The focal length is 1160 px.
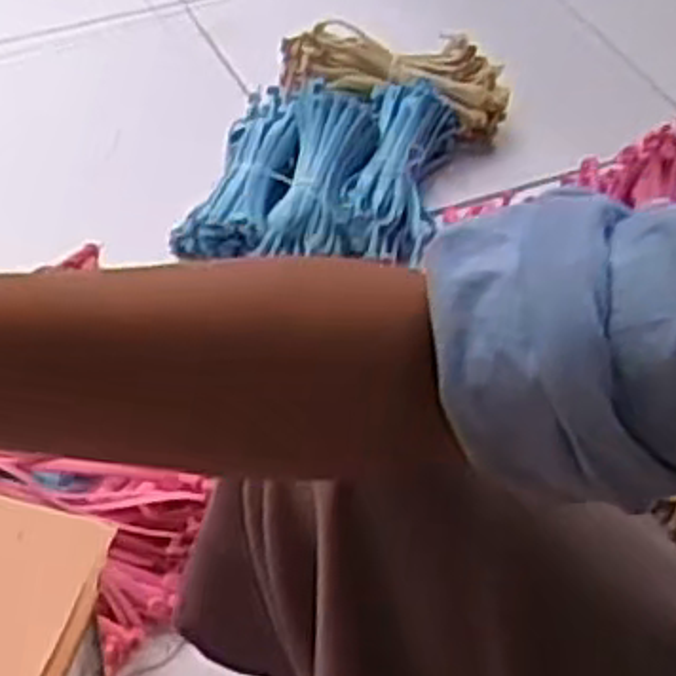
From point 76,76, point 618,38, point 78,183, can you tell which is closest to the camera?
point 76,76

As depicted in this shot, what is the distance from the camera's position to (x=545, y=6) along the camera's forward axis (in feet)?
4.57

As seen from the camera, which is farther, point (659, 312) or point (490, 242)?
point (490, 242)

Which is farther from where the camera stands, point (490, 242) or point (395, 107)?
point (395, 107)

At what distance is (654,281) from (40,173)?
3.517 feet

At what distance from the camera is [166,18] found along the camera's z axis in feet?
3.84

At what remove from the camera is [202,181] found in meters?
1.34

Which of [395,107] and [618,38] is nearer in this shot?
[395,107]

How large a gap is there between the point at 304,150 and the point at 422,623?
652 millimetres

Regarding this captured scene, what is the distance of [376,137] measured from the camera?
1024 millimetres

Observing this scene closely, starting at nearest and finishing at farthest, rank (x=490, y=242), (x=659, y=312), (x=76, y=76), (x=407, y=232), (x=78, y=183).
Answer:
(x=659, y=312)
(x=490, y=242)
(x=407, y=232)
(x=76, y=76)
(x=78, y=183)

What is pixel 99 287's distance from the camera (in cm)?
27.9

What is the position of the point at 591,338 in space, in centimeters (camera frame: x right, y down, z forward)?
(6.5, 0.0, 30.5)

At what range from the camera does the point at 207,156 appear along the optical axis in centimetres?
131.5

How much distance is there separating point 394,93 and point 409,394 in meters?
0.77

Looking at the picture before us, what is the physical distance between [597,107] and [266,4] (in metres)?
0.48

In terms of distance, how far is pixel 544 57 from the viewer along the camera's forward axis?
143.4 centimetres

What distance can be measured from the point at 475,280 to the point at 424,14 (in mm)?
1094

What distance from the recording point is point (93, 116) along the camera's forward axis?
4.055 ft

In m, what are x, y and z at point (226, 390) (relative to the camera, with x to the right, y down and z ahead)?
(-0.028, 0.013, 0.289)

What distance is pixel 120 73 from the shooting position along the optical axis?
119.1cm

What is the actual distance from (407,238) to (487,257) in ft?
2.18

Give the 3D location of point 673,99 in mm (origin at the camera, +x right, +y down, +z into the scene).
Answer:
(415, -296, 1510)
